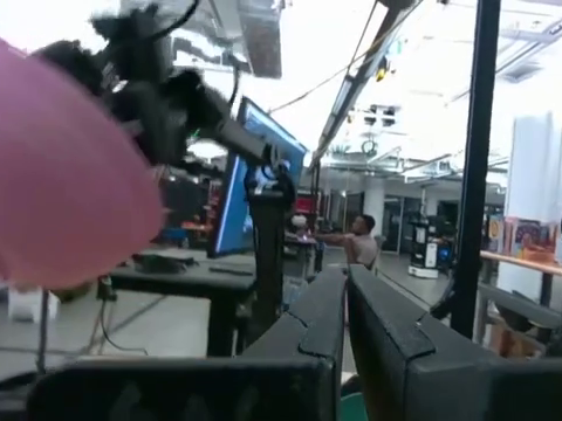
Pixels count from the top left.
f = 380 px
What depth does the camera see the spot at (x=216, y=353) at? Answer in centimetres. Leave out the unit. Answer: 113.3
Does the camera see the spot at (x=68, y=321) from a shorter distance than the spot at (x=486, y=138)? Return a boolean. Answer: False
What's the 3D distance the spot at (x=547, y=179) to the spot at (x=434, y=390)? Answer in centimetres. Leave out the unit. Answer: 418.5
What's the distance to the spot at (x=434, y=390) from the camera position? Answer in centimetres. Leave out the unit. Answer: 4.7
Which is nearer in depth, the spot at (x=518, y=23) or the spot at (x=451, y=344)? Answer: spot at (x=451, y=344)
